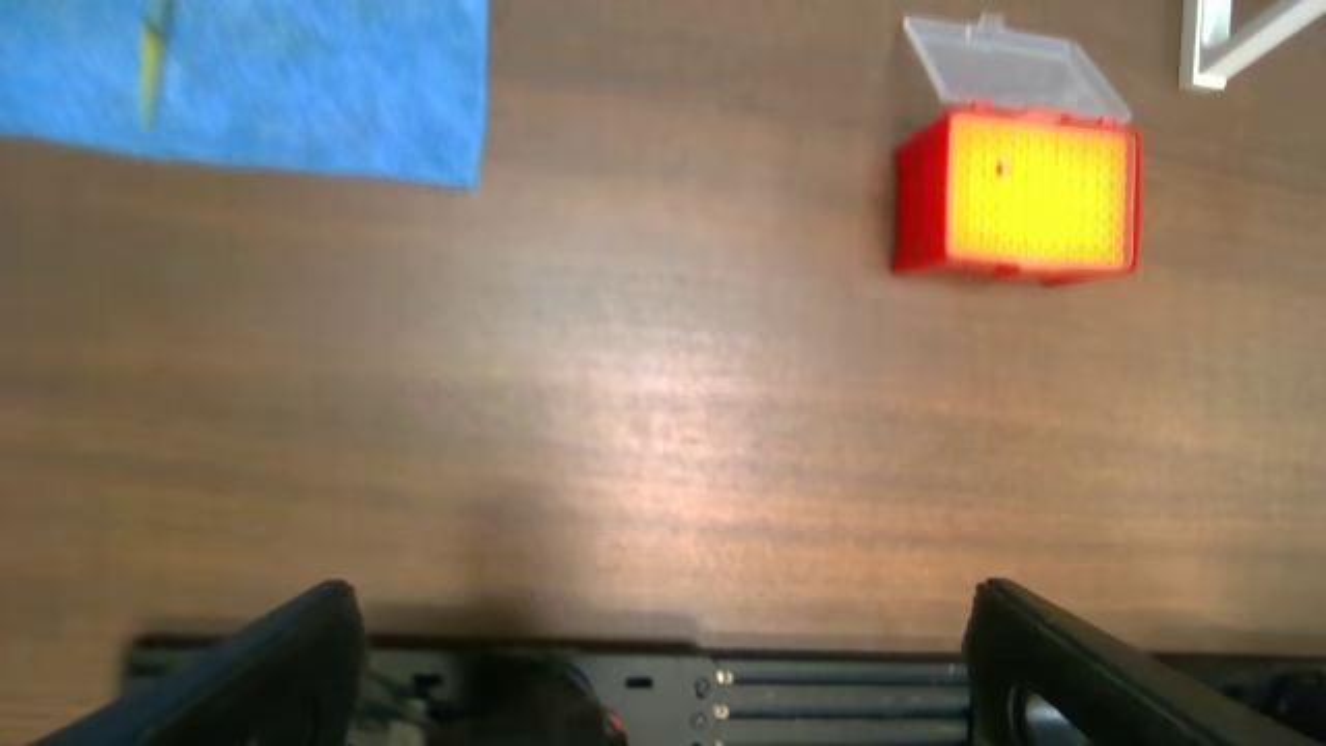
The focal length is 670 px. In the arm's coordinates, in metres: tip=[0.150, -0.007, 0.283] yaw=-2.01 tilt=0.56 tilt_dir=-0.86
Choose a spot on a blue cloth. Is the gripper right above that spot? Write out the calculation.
Blue cloth: pixel (324, 85)
Where the gripper would land: (552, 454)
Error right in the image ≈ -0.128 m
Error up in the image ≈ 0.199 m
Image right, in the arm's axes = (cos(yaw), sin(yaw)) = (cos(-2.01), sin(-2.01)) = (-0.425, -0.905)
Image up, in the arm's axes = (-sin(yaw), cos(yaw)) = (0.905, -0.425)
Move = error right × image right + error up × image up = -0.128 × (-0.425, -0.905) + 0.199 × (0.905, -0.425) = (0.234, 0.031) m
Goal = tip + move = (0.150, -0.007) + (0.234, 0.031) = (0.384, 0.024) m
Distance to move = √(0.234² + 0.031²) = 0.236 m
Lined up (within 0.02 m)? 0.236 ≥ 0.02, so no
